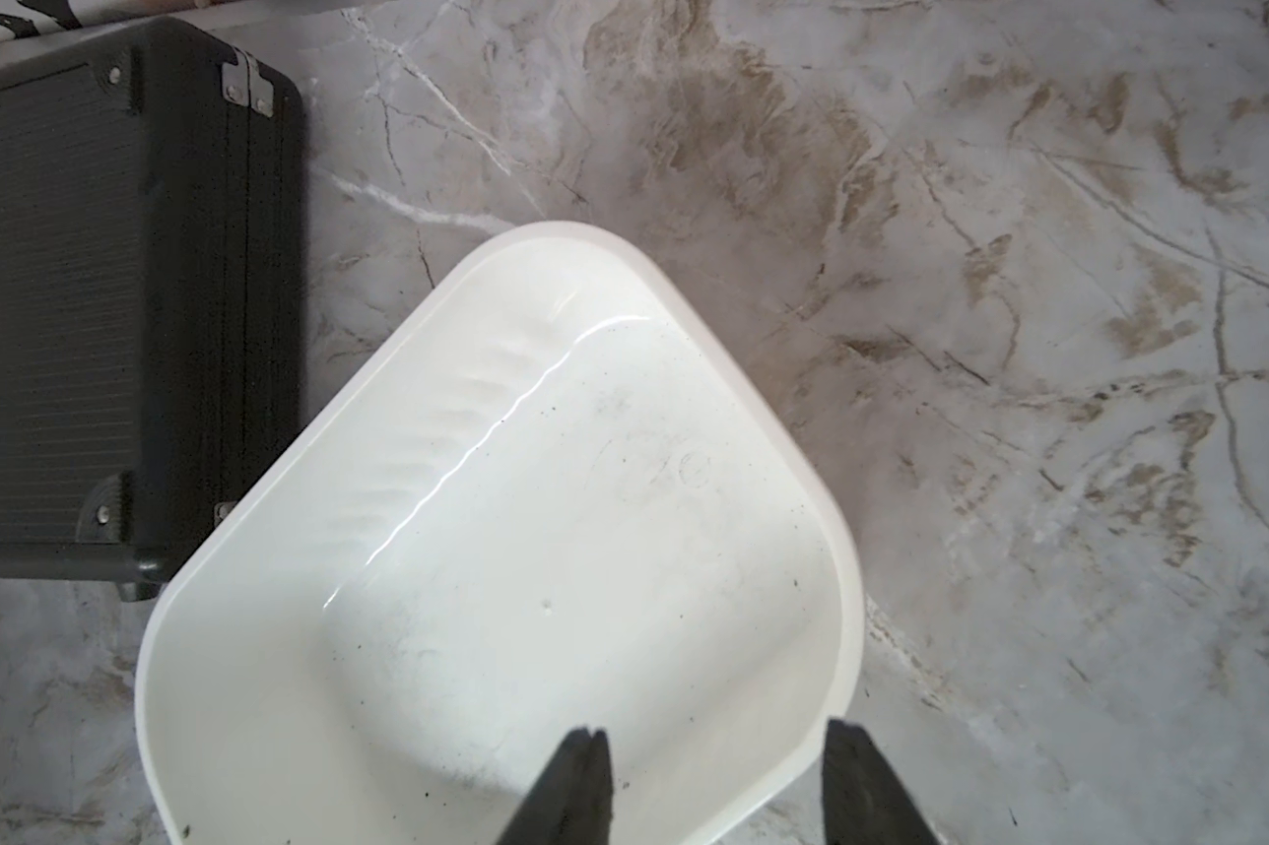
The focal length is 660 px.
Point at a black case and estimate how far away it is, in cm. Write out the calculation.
Position in the image: (45, 229)
Edge pixels: (45, 55), (45, 576)
Size in pixels = 576 − 55 = 521 px
Physical size ≈ 20.0 cm
Distance from the camera = focal length × physical size / size in pixels = 660 × 20.0 / 521 = 25.3 cm
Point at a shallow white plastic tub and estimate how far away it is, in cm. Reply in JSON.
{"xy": [545, 542], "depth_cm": 26.3}
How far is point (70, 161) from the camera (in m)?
0.27
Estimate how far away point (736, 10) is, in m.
0.25
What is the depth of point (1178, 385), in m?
0.20
